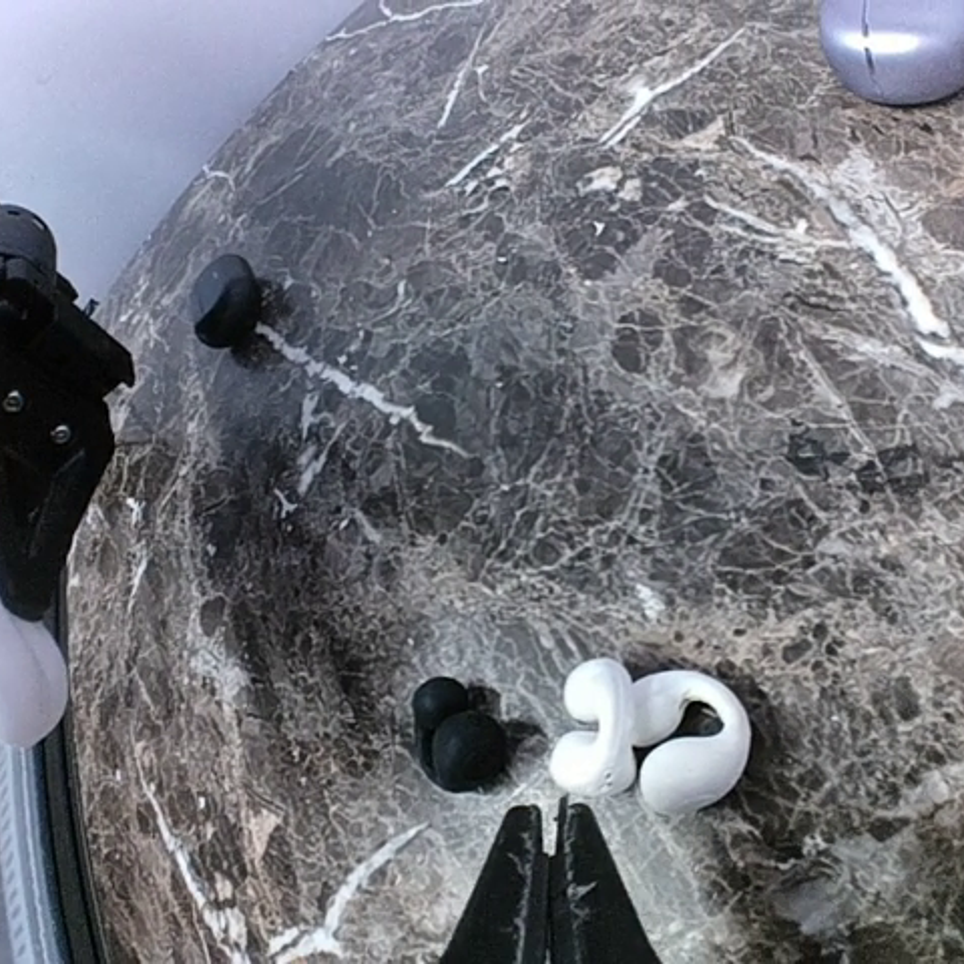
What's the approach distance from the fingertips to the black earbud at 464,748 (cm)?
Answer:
roughly 3.5 centimetres
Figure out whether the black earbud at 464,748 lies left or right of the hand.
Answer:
left
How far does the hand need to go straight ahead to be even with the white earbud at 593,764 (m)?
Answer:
roughly 0.019 metres
